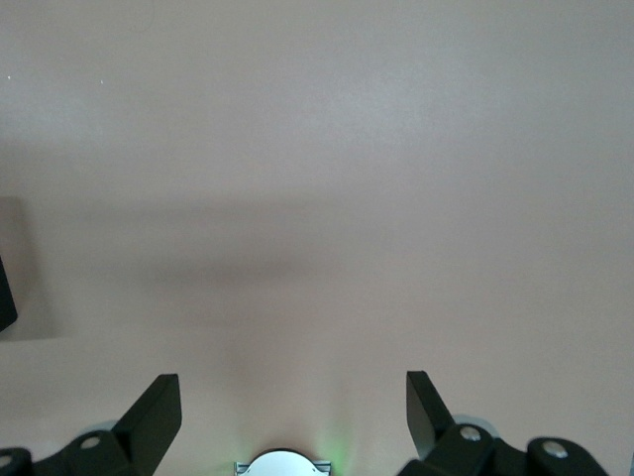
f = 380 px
[request] Q: distance between the spot at pixel (245, 107) and the spot at pixel (136, 29) in cm? Tell me briefly.
[reply] About 19.2 centimeters.
[request] Report the depth value at the spot at pixel (62, 178). I need it in cm. Tell me briefly.
[reply] Approximately 61.1 centimeters.
[request] Depth reading at the spot at pixel (263, 177) in cm? Tell me briefly.
[reply] Roughly 60.9 centimeters from the viewpoint.
[request] If you stretched a string from the spot at pixel (62, 178) straight to the spot at pixel (263, 177), how long would it be in cm? Tell me briefly.
[reply] roughly 32.3 centimeters
[request] Report the depth value at the spot at pixel (447, 279). I need it in cm. Tell me briefly.
[reply] It's 64.7 centimeters away.
[request] Where along the depth axis is the spot at pixel (136, 29), counting from the camera in cm? Tell me briefly.
[reply] The camera is 55.9 centimeters from the spot at pixel (136, 29).
[request] Can you tell if the spot at pixel (278, 106) is more than 100 centimeters away from the camera? (Y/N)
[reply] N.
[request] From this vantage point, how far off is the spot at pixel (245, 107) in cm? Tell me briefly.
[reply] About 58.4 centimeters.
